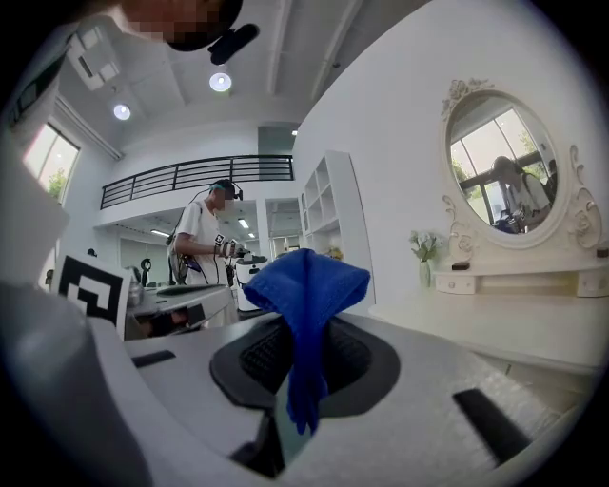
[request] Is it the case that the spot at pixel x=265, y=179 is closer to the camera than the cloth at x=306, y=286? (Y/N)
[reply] N
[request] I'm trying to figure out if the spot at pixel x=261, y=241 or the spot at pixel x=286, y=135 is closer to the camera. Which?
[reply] the spot at pixel x=261, y=241
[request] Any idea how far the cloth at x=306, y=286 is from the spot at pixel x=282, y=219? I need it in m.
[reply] 4.80 m
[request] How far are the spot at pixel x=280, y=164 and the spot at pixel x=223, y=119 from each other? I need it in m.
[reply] 2.36 m
